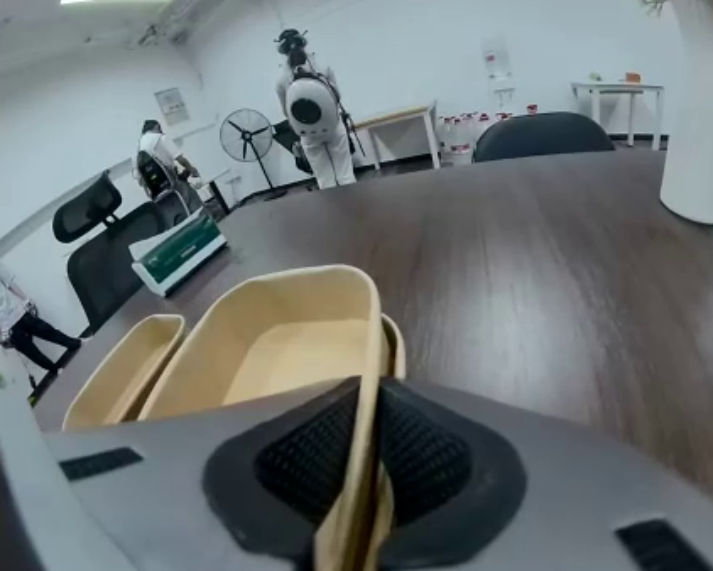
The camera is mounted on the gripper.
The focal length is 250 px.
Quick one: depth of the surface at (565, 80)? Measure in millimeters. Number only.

1608

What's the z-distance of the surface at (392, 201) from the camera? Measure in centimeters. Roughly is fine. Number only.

39

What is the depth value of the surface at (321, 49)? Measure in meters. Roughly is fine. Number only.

2.30

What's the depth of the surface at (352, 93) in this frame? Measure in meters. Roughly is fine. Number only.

2.56

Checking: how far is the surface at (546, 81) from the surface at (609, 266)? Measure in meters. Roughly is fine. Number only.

3.09

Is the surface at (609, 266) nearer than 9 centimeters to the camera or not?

No.

